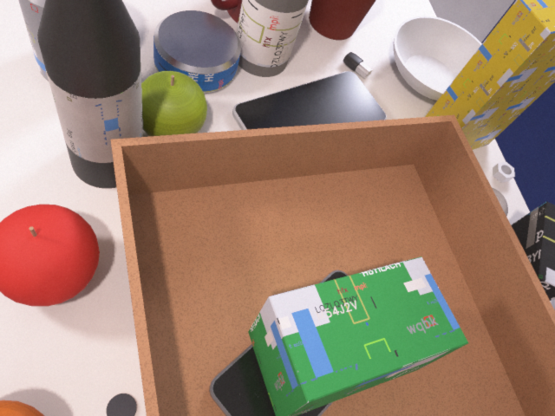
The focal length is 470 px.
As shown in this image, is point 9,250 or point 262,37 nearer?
point 9,250

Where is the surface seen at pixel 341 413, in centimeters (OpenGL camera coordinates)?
(4.8, -15.5, -35.3)

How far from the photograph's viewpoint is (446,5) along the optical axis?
217.7 centimetres

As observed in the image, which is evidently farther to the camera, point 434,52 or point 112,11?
point 434,52

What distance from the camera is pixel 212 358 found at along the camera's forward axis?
0.35 metres

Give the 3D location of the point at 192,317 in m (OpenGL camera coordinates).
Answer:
(-0.065, -0.085, -0.361)

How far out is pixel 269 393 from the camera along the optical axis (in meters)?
0.33

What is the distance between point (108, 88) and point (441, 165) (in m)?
0.30

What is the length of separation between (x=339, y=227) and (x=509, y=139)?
57.3 centimetres

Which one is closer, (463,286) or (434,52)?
(463,286)

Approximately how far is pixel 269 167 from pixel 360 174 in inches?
4.01

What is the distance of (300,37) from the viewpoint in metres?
0.54

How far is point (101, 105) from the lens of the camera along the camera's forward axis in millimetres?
307

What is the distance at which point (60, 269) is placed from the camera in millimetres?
302

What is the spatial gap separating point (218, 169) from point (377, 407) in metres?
0.23

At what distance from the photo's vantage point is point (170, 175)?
1.265 feet

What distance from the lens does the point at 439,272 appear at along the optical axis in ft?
1.42
